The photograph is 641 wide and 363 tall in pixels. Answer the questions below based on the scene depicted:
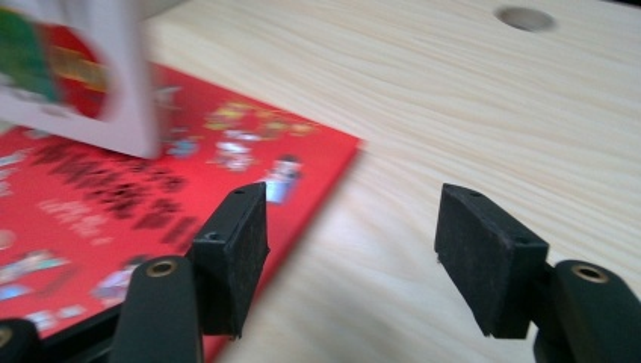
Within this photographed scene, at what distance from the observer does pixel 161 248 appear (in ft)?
0.45

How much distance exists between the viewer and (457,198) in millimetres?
89

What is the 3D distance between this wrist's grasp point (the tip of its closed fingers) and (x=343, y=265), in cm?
4.3

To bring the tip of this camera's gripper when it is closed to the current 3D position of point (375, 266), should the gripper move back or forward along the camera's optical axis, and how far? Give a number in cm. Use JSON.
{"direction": "forward", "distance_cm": 3.0}

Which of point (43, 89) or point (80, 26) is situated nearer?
point (80, 26)

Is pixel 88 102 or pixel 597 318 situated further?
pixel 88 102

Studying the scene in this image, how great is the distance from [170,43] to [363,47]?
0.16 metres

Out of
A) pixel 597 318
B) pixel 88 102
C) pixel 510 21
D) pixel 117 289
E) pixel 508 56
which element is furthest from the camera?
pixel 510 21

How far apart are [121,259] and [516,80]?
10.27 inches

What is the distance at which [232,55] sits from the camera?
253 millimetres

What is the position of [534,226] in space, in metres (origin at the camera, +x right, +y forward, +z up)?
(0.102, 0.155, -0.021)

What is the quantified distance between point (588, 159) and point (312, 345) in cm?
18.1

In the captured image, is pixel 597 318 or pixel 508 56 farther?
pixel 508 56

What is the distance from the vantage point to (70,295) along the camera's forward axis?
0.12m

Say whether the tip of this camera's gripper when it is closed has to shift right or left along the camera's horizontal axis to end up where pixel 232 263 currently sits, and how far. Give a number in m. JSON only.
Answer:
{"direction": "left", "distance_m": 0.027}

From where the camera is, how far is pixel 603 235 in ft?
0.50

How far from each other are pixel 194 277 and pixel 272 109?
14.1 cm

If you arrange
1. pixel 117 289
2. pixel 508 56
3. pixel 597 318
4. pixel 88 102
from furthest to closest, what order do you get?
pixel 508 56, pixel 88 102, pixel 117 289, pixel 597 318

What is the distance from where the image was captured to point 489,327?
7.5 cm

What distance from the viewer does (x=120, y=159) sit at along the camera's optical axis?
0.554 ft

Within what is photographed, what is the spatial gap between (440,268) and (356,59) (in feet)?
0.56

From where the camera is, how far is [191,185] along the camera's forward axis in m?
0.16

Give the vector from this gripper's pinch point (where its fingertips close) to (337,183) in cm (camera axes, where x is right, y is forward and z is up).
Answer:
(0.0, 5.9, 0.5)

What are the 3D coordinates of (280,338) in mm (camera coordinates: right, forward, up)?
(-15, 124, -59)

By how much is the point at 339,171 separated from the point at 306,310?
0.219 ft

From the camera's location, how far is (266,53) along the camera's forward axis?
25.5 centimetres

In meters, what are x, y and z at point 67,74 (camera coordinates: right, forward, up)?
(-0.115, 0.149, 0.049)
